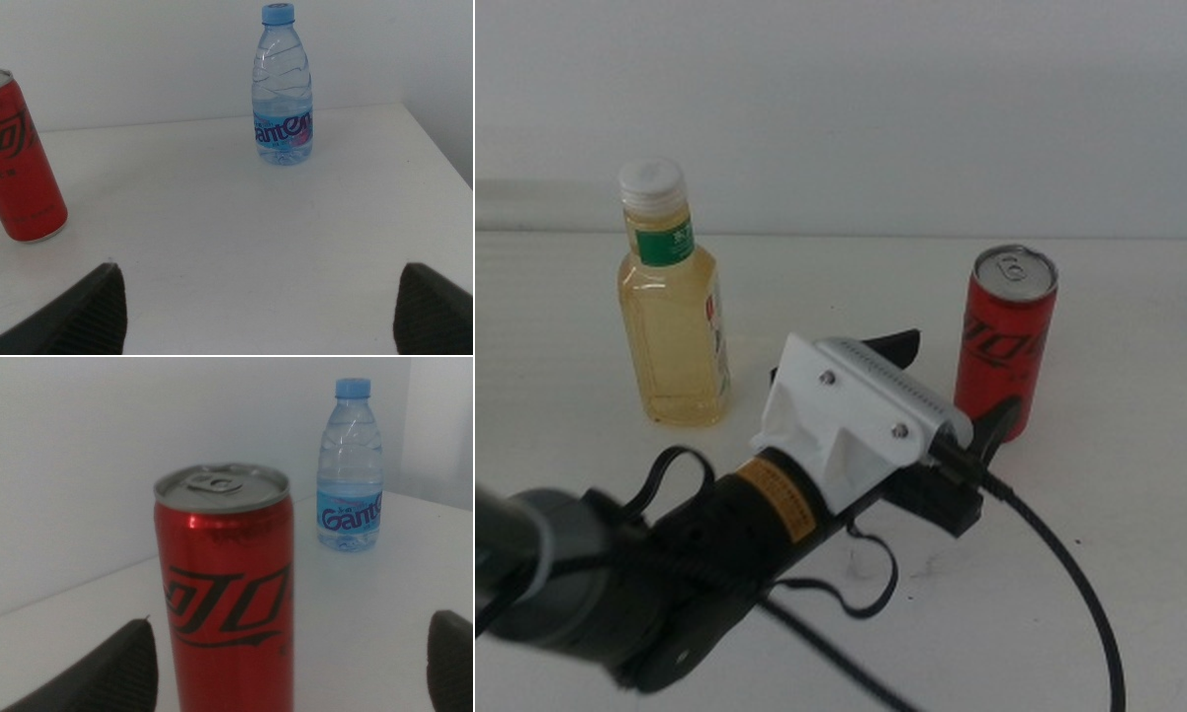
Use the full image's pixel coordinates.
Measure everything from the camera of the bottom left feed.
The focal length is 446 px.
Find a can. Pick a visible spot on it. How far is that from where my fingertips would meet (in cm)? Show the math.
Where the fingertips would meet: at (289, 651), depth: about 11.9 cm
Can: at (226, 594), depth: about 18.0 cm
Ahead = object depth - fingertip depth = 18.0 - 11.9 = 6.1 cm
Right of the fingertips: about -2.4 cm
Down from the fingertips: about -0.7 cm
Distance = sqrt(ahead^2 + right^2 + down^2) = sqrt(6.1^2 + (-2.4)^2 + (-0.7)^2) = 6.6 cm
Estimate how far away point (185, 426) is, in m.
0.44
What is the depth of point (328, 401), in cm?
58.0
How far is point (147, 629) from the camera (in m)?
0.11
